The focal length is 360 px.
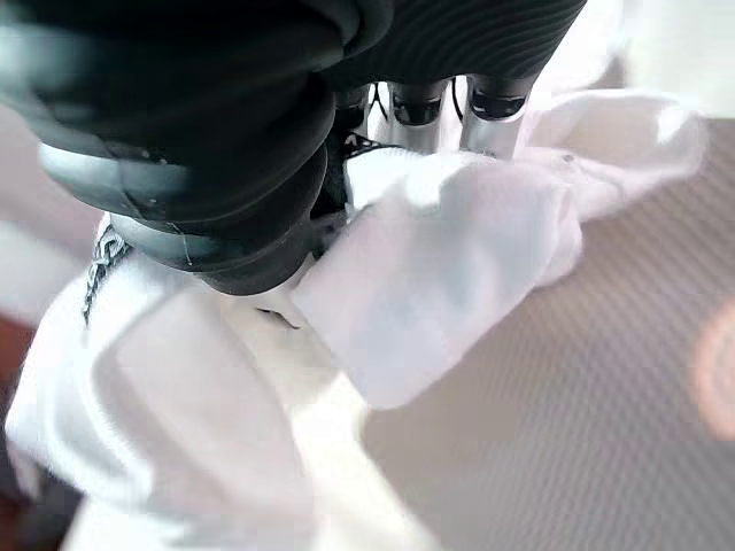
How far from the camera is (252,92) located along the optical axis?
0.155ft

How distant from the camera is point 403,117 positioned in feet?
0.385

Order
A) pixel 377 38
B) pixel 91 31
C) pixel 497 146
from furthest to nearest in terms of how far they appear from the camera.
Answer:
1. pixel 497 146
2. pixel 377 38
3. pixel 91 31

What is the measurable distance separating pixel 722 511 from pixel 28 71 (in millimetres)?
195

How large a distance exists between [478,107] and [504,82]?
1.6 cm

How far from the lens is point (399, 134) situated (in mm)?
126

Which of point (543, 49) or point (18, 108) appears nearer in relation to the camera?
point (18, 108)

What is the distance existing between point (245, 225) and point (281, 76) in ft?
0.080

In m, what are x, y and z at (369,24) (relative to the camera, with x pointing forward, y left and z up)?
(0.061, -0.002, 0.045)

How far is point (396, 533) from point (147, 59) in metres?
0.210

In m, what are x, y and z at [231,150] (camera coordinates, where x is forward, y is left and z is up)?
(0.051, 0.017, 0.020)

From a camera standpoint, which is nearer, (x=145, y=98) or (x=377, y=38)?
(x=145, y=98)

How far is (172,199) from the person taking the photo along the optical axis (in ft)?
0.171

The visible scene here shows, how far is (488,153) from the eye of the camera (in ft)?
0.404

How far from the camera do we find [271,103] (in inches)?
2.02

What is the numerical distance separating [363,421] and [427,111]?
0.545 feet

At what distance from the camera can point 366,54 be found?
0.081m

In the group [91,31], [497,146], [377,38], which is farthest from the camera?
[497,146]

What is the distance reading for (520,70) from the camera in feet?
0.294

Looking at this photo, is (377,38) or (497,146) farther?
(497,146)

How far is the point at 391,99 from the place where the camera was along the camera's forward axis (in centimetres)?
11.8

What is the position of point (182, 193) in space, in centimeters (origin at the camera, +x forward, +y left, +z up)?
(5.2, 2.5, 1.4)

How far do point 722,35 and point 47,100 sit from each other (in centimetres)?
20.8
